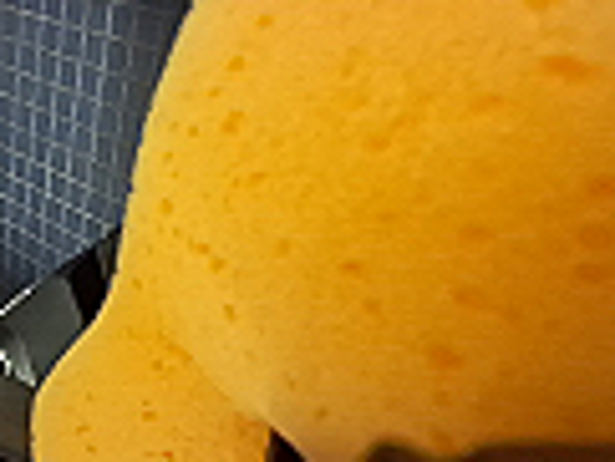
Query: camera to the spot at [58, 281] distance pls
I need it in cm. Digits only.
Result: 44.0
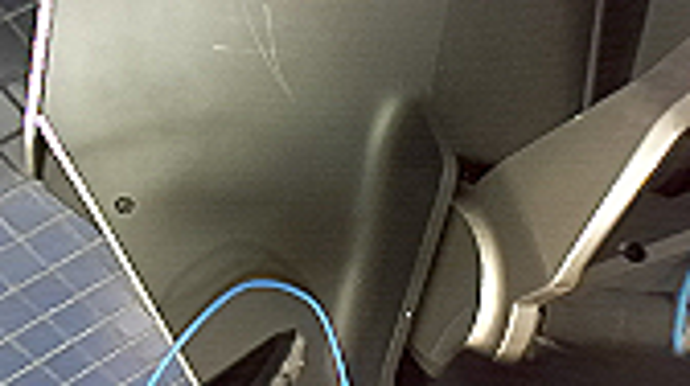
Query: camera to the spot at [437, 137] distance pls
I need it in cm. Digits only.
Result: 23.1
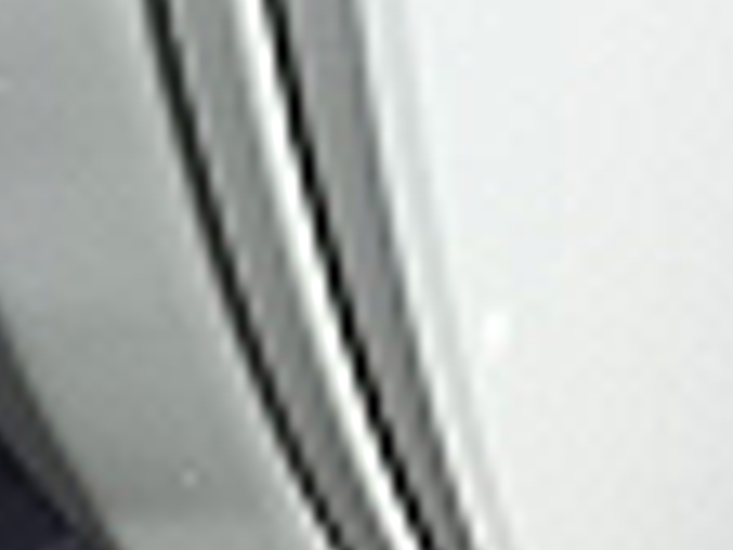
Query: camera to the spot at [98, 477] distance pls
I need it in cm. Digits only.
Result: 23.5
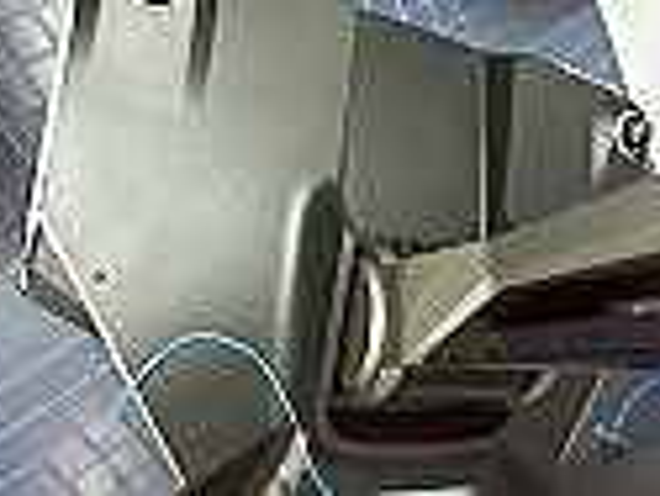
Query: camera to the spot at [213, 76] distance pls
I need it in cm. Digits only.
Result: 39.4
